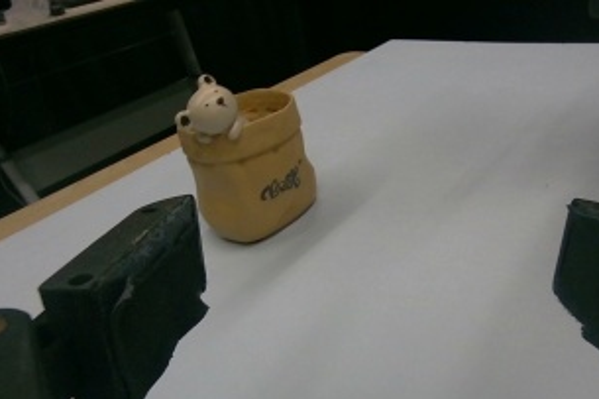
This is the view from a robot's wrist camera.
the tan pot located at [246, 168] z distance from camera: 25.8 centimetres
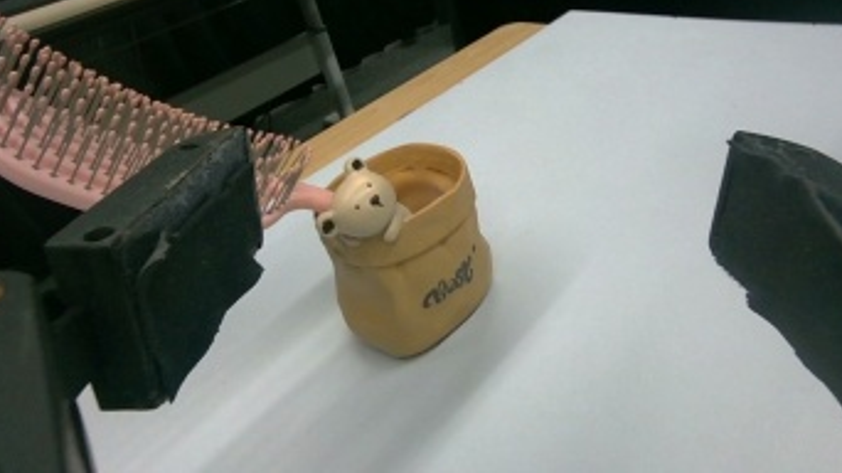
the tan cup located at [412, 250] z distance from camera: 23.7 centimetres
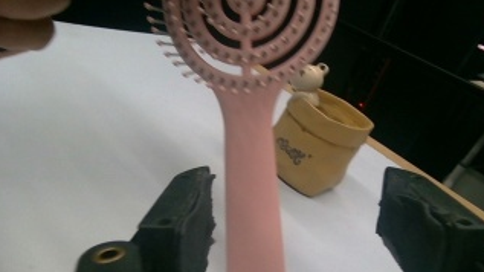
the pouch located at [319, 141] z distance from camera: 27.7 centimetres
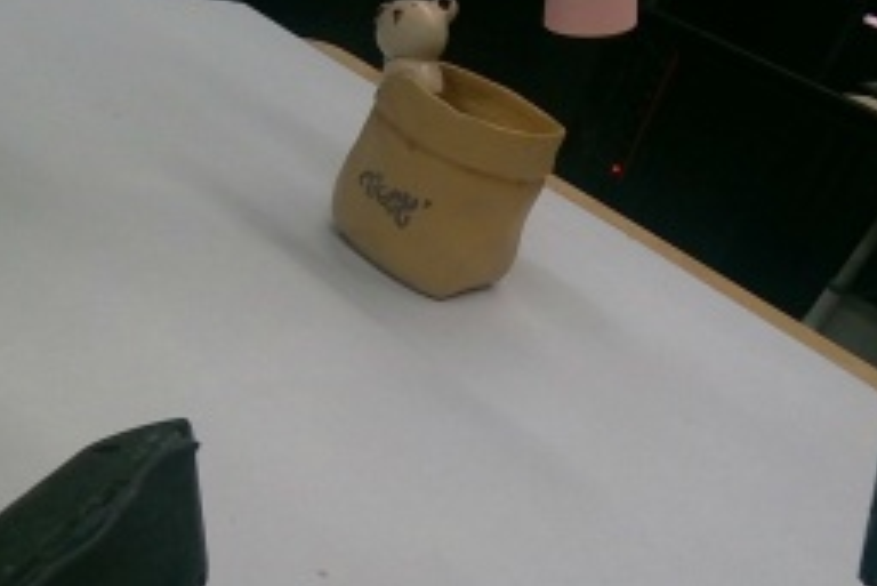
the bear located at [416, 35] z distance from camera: 28.1 centimetres
